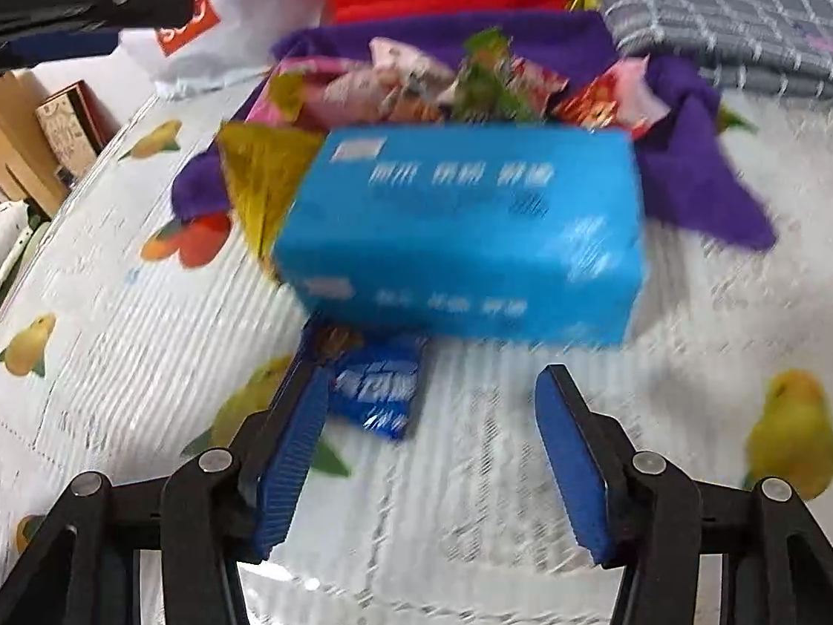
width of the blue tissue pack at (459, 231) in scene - 10 centimeters
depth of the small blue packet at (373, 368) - 19 centimeters
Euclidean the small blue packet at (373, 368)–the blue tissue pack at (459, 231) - 7 centimeters
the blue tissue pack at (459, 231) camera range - 17 centimeters
